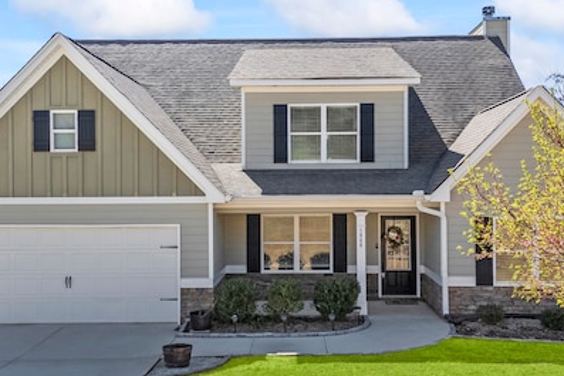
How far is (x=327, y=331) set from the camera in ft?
43.0

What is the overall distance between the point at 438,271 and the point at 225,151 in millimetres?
6517

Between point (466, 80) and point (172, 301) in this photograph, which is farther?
point (466, 80)

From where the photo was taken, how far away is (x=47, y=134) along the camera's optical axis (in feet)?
46.0

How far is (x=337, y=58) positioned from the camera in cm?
1734

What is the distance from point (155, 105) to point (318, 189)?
5447 millimetres

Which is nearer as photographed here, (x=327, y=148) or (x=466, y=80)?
(x=327, y=148)

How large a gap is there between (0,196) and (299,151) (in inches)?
286

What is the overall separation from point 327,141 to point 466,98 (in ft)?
16.8

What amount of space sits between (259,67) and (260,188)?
365cm

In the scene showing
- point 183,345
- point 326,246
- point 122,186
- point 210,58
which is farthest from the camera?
point 210,58

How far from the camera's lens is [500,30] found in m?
21.3

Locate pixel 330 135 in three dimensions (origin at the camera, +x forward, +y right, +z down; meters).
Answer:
(16.19, 1.27, -1.38)

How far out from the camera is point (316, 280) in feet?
53.4

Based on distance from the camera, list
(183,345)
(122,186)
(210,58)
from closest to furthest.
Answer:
(183,345) → (122,186) → (210,58)

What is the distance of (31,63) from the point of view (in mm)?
13742

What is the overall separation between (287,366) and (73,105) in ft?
25.4

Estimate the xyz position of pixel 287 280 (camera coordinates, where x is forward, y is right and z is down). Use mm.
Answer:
(15192, 141, 2272)

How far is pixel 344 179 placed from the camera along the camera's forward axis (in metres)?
15.5

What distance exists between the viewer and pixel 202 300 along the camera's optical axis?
14.0m

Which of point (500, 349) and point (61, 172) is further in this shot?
point (61, 172)

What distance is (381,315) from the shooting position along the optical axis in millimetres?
14793

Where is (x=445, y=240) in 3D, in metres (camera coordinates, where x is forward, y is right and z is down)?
(14.17, 3.76, 1.21)
